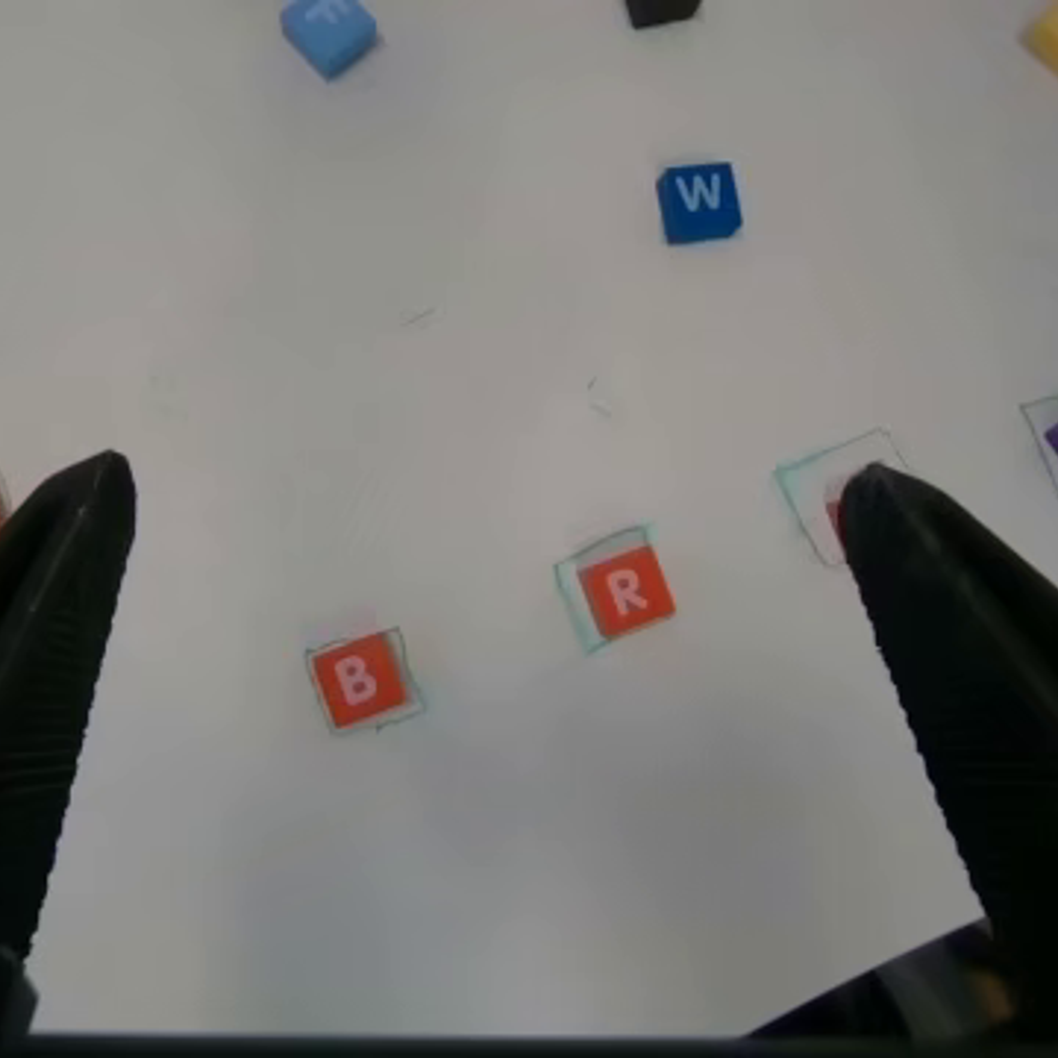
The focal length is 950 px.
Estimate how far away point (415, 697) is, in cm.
38.7
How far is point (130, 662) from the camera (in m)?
0.378
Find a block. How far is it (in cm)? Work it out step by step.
Position in the image: (700, 210)
Endpoints: (693, 164), (705, 240)
Apparent size = √((705 - 693)² + (240 - 164)²) = 77 px
Real size ≈ 3.3 cm
Distance = focal length · real size / apparent size = 950 · 3.3 / 77 = 40.7 cm
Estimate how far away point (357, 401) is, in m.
0.399
